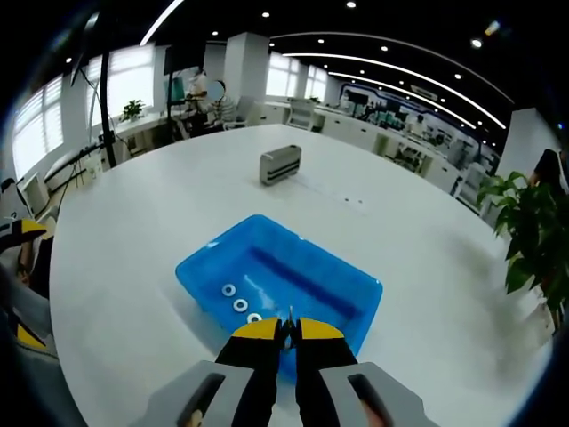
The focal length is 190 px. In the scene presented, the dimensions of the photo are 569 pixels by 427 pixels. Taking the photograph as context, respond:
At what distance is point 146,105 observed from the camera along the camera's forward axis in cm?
260.1

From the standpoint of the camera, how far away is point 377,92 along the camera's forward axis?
4.32 metres

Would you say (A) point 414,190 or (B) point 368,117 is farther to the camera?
(B) point 368,117

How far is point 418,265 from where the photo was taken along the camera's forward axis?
0.856 feet

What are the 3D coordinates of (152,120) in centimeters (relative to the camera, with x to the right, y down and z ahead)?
(-138.4, -110.5, 133.9)

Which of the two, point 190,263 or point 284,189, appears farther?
point 284,189

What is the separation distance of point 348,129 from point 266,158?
235.1cm

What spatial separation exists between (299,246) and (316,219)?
0.13 meters

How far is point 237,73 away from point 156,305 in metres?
4.29

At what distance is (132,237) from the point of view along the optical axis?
22.7 centimetres

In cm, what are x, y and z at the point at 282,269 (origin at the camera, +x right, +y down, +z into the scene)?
(-0.5, 5.1, 22.3)

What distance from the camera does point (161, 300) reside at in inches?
6.63

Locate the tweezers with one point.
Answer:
(290, 318)

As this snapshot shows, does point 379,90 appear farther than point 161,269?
Yes

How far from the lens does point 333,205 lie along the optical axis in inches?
14.26

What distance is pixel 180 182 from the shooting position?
1.195 feet

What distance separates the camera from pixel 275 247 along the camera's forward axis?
0.734ft

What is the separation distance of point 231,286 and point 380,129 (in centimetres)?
272.2
